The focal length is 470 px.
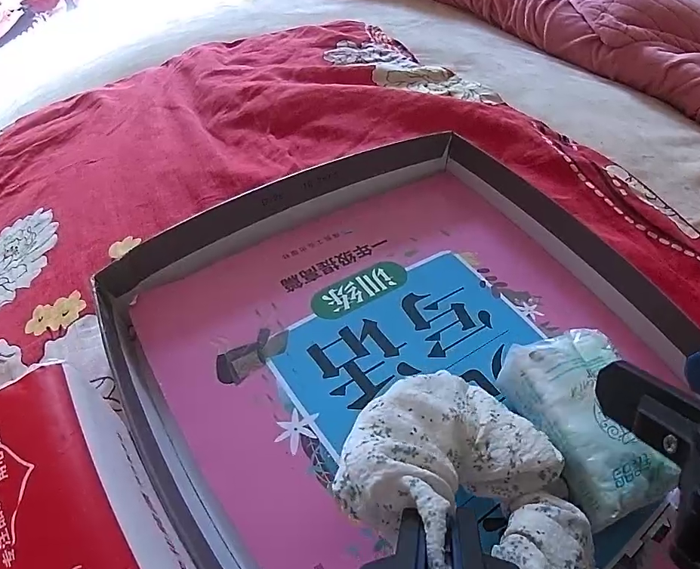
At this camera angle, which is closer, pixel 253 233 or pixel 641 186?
pixel 253 233

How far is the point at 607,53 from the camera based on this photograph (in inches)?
19.48

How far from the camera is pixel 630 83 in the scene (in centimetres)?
49.3

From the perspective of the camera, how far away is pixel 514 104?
0.409 m

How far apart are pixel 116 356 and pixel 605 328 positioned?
0.233 m

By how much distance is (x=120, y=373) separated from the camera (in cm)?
17.1

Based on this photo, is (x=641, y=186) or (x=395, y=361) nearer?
(x=395, y=361)

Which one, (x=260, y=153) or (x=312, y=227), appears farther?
(x=260, y=153)

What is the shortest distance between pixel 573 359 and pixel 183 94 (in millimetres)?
427

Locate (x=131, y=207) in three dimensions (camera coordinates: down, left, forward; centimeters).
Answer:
(-6.1, 15.4, 29.9)

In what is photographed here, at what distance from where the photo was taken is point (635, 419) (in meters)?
0.107

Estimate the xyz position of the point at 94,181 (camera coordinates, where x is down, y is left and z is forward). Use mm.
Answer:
(-95, 209, 332)

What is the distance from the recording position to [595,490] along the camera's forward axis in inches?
5.10

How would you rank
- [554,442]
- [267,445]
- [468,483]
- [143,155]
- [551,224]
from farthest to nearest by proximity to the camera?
[143,155] > [551,224] > [267,445] > [554,442] > [468,483]

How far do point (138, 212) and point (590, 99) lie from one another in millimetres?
453

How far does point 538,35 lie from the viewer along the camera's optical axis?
0.565 meters

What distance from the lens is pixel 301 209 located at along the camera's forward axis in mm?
258

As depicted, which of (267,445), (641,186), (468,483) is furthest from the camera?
(641,186)

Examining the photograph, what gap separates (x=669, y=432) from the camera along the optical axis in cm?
9.3

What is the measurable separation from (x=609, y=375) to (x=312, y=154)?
0.253 m

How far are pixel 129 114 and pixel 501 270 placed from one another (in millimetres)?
392

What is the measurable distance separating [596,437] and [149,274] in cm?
21.3

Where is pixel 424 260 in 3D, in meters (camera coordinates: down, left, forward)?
(-0.013, -0.039, 0.243)
